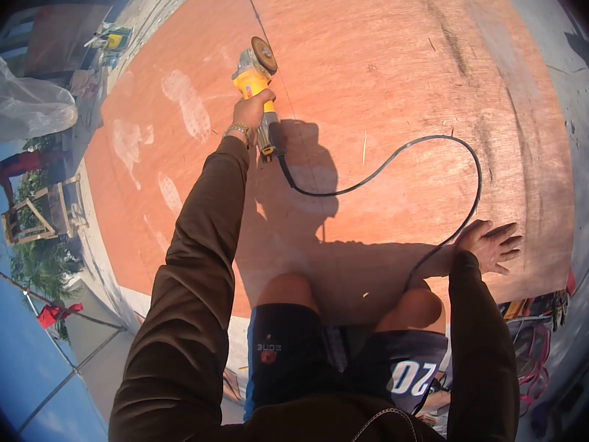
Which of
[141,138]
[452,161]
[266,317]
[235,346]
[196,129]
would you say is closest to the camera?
[452,161]

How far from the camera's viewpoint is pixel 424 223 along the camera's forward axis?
431 mm

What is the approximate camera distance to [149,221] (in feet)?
2.959

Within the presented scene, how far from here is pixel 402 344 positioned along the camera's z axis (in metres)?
0.350

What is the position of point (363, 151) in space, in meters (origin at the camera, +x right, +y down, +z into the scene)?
(0.140, -0.141, 0.430)

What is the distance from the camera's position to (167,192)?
764 mm

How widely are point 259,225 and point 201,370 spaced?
453mm

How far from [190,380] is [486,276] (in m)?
0.617

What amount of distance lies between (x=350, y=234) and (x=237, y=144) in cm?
30.7

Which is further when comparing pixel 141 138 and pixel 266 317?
pixel 141 138

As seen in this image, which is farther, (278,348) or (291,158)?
(291,158)

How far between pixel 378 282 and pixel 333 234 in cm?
16.9

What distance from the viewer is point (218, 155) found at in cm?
34.6

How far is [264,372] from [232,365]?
2.563 feet

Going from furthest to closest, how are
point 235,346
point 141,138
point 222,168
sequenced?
point 235,346 > point 141,138 > point 222,168

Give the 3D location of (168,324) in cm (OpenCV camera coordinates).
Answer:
(-12.1, 10.0, 17.7)

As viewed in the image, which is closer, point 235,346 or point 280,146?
point 280,146

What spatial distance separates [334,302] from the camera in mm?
566

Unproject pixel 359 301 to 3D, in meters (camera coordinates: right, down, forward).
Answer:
(0.169, 0.209, 0.544)

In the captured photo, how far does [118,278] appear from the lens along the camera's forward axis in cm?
144.2

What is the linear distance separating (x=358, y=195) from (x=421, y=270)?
236mm

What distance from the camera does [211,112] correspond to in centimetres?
54.7

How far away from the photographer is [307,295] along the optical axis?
1.679ft
